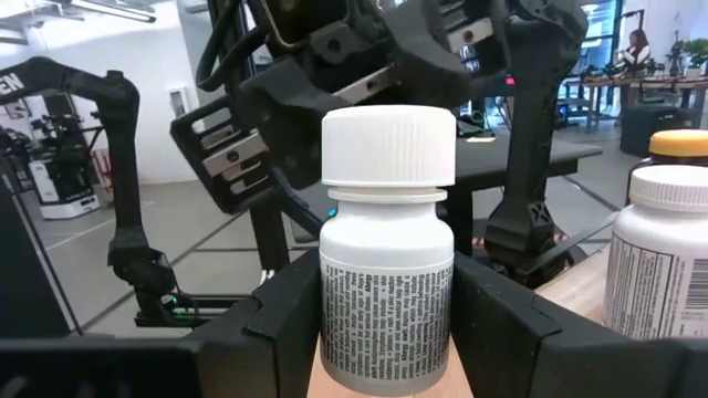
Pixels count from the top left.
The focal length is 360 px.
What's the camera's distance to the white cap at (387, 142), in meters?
~0.077 meters
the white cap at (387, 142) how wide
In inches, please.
~0.7 inches
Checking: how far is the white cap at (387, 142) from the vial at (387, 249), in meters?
~0.023 meters
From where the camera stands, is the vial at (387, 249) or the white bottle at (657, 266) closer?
The vial
